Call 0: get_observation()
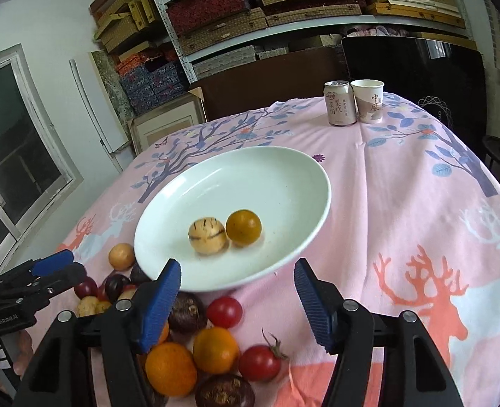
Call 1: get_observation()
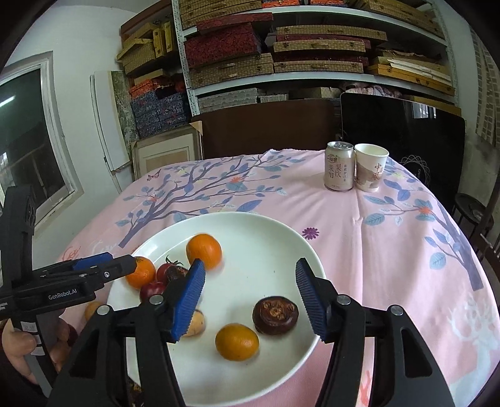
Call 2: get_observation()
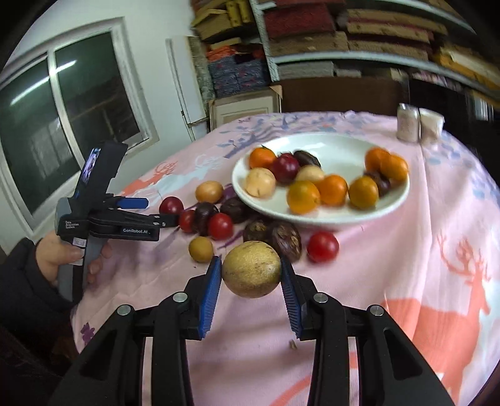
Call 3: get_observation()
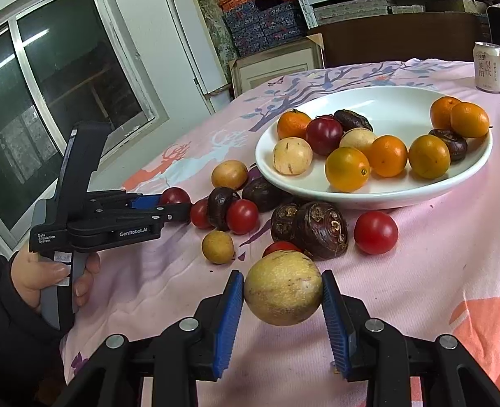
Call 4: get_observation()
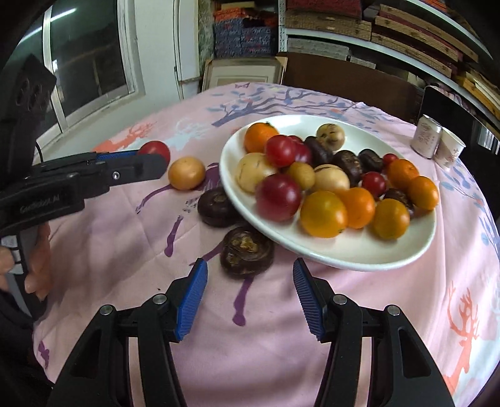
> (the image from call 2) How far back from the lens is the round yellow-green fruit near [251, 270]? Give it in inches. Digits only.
4.5
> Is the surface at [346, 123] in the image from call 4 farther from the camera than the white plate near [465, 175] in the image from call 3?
Yes.
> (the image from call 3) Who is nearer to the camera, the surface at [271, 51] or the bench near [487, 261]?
bench near [487, 261]
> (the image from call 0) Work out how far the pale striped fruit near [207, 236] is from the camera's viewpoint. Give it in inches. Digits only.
9.1
